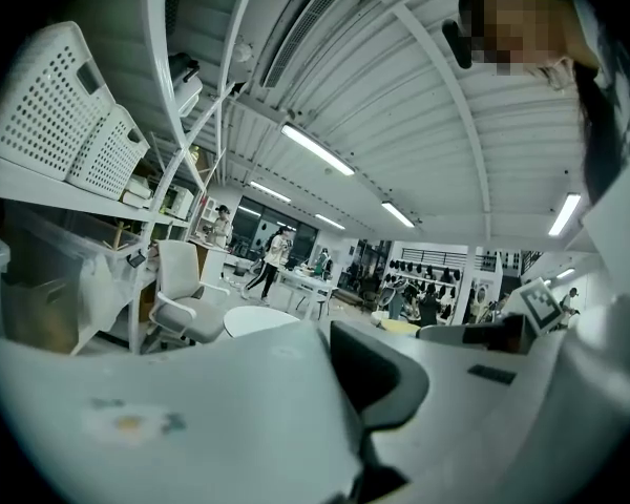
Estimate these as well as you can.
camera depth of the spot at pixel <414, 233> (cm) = 426
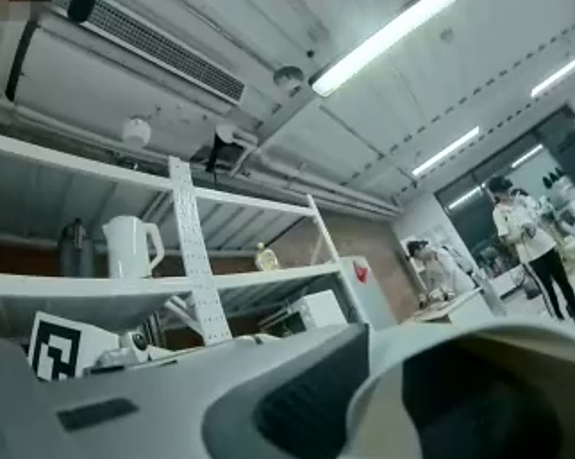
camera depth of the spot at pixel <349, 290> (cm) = 172
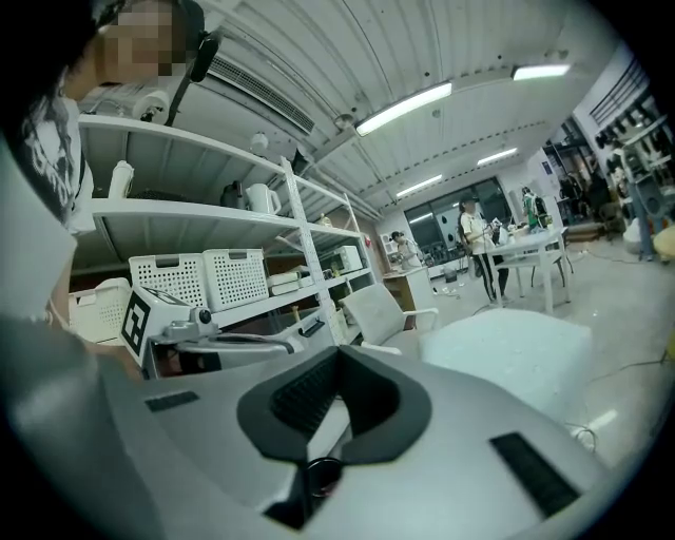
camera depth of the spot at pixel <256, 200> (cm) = 84
